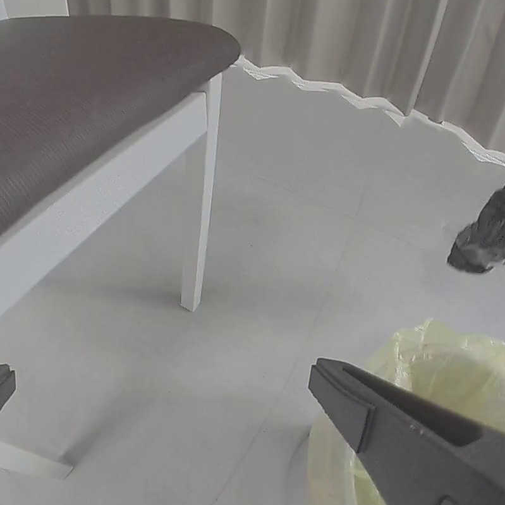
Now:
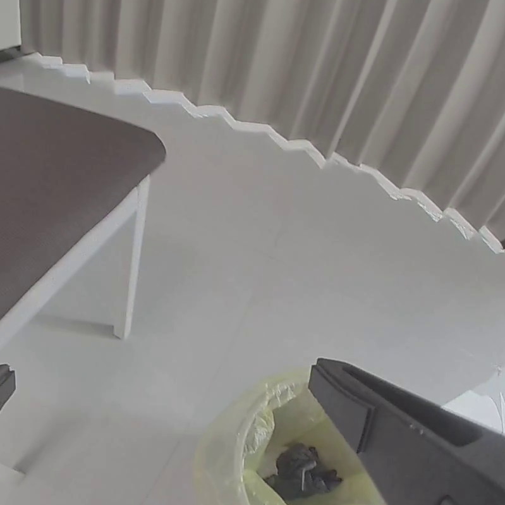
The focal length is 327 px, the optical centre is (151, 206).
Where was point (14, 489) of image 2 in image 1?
[59, 484]
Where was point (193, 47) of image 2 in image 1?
[250, 5]
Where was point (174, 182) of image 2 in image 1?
[241, 143]
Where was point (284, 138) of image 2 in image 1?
[357, 95]
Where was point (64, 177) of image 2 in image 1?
[110, 66]
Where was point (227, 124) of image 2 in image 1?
[294, 84]
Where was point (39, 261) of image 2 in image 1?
[68, 151]
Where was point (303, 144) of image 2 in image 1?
[378, 101]
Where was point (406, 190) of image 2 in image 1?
[492, 152]
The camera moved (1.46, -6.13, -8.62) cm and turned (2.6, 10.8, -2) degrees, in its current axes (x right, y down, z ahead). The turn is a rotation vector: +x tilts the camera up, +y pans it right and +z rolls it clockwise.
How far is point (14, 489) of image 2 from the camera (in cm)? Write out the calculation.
In image 1: (59, 484)
Lens distortion: too large to triangulate
Depth ≈ 40.1 cm
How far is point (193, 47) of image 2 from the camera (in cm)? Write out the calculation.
In image 1: (250, 5)
Lens distortion: too large to triangulate
Depth ≈ 142.7 cm
